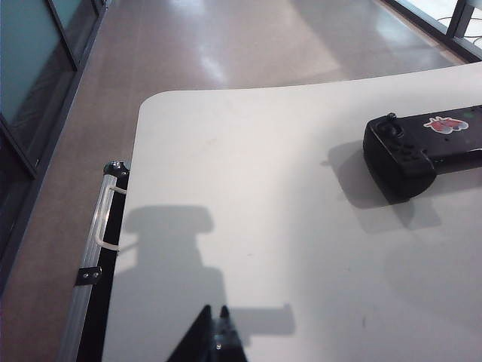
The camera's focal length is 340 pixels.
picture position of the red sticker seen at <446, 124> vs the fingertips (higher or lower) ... higher
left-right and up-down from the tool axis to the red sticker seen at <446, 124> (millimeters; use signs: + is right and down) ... [+248, +62]
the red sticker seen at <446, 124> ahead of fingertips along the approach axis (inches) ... 13
